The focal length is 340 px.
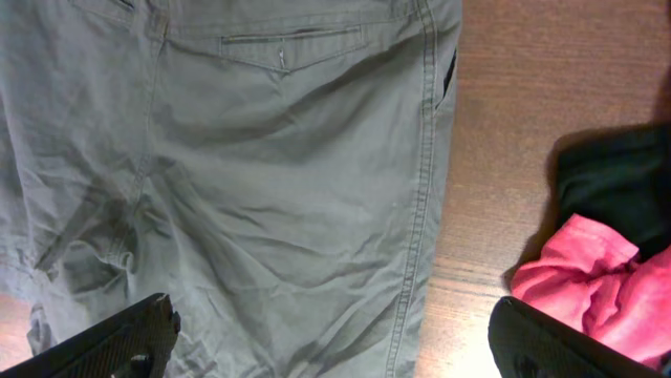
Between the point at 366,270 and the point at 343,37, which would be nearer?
the point at 343,37

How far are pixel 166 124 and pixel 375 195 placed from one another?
22.5 centimetres

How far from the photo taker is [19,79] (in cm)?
38.2

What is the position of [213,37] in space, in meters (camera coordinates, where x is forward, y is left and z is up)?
(0.325, 0.114, 0.144)

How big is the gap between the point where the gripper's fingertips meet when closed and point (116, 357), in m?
0.05

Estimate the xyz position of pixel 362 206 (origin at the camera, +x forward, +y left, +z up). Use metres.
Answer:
(0.313, -0.027, -0.017)

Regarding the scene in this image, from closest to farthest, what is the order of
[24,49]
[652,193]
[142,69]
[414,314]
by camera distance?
[652,193] < [414,314] < [142,69] < [24,49]

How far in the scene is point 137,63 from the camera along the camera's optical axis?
13.64 inches

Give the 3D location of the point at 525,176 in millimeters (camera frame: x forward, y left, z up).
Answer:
(279, -160, 9)

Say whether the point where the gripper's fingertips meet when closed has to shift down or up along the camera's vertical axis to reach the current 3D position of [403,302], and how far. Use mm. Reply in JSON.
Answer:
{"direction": "down", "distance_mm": 72}

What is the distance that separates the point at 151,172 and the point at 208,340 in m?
0.19

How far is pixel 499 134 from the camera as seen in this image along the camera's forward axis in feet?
0.92

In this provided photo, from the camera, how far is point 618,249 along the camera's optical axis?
0.25 m

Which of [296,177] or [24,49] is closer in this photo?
[296,177]

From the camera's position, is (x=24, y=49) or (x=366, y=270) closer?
(x=366, y=270)

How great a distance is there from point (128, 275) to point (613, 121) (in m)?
0.48

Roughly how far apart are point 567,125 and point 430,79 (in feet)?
0.37

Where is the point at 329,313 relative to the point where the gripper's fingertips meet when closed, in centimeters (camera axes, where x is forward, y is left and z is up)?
(23.8, 0.2, -8.8)

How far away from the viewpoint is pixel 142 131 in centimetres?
35.5

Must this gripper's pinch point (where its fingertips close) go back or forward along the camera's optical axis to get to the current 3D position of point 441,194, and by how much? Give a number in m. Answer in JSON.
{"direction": "forward", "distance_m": 0.202}

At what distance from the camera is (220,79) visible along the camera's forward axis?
32.8 centimetres

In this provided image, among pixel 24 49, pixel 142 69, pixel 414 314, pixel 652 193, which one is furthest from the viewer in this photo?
pixel 24 49

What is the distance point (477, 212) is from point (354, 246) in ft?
0.37

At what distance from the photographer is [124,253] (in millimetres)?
375

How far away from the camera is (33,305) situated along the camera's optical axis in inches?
16.61

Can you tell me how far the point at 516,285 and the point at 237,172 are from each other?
271 mm

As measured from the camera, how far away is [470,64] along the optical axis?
0.914 feet
